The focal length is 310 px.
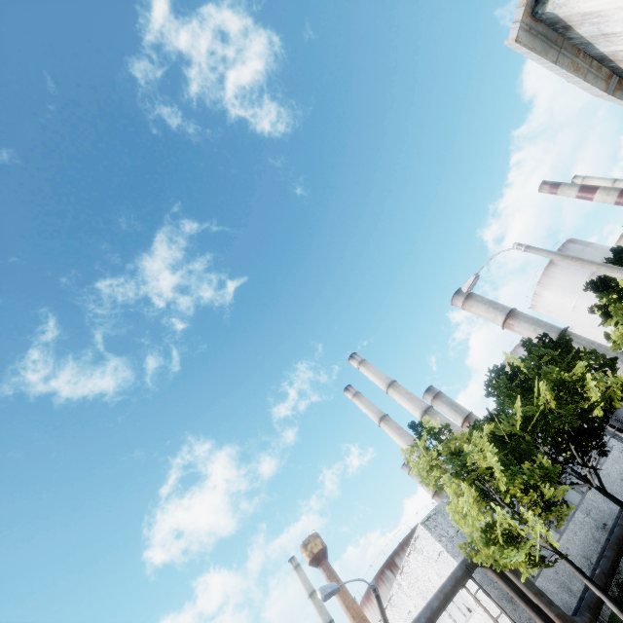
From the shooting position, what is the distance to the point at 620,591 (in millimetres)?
14844

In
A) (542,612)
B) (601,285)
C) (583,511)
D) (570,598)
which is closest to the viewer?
(542,612)

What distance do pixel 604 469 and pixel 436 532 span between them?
1460 centimetres

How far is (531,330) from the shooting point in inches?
2827

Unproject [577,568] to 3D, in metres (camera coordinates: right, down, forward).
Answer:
(9.85, 9.52, 11.52)

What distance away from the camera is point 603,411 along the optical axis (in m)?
18.8

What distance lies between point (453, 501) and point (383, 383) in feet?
110

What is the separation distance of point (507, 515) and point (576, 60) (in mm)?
16397

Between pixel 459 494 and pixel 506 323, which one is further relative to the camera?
pixel 506 323

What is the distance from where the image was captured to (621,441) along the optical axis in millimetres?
27375

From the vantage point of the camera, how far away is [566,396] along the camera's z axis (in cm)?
1619

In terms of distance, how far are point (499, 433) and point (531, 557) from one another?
4.76 m

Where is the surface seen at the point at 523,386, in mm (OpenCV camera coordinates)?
(12542, 4469, 18453)

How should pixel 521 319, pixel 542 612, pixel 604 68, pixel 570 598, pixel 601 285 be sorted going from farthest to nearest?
pixel 521 319 > pixel 601 285 > pixel 570 598 > pixel 542 612 > pixel 604 68

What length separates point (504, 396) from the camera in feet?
60.8

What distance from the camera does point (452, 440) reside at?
1494cm

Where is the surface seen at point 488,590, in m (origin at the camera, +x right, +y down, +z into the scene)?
(8.90, 14.05, 15.69)

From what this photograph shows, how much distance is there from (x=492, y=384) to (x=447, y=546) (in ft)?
32.7

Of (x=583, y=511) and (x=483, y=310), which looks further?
(x=483, y=310)

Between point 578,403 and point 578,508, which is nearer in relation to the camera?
point 578,403

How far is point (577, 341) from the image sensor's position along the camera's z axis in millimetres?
65938

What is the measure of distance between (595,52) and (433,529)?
75.0 ft

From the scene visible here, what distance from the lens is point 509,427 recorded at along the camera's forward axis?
1555 cm
